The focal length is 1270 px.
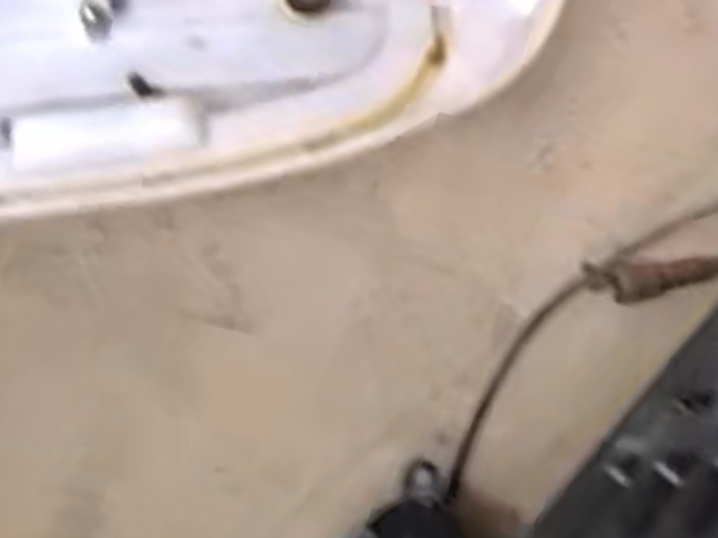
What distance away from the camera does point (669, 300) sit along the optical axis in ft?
1.605

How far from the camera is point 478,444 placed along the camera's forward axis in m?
0.469

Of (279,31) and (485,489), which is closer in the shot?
(485,489)

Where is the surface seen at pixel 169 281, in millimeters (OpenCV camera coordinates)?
(-73, 5, 488)

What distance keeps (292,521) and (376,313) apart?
8.5 cm

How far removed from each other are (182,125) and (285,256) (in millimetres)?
64

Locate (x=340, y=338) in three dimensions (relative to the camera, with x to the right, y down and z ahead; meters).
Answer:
(-0.007, 0.026, 0.482)

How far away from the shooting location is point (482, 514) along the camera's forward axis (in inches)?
18.12

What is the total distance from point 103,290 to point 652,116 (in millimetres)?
230

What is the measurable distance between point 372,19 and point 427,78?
0.042 m

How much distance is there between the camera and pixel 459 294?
490 millimetres

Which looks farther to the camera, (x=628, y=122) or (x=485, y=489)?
(x=628, y=122)

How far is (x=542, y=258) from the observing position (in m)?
0.494

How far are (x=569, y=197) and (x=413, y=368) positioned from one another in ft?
0.305

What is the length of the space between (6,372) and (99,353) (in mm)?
36

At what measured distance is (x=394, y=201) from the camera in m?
0.504

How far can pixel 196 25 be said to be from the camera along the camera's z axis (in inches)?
20.32

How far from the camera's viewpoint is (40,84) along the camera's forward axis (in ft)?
1.679

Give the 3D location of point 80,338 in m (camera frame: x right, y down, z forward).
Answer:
(-0.105, 0.026, 0.480)

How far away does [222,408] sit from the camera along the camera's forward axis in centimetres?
47.1
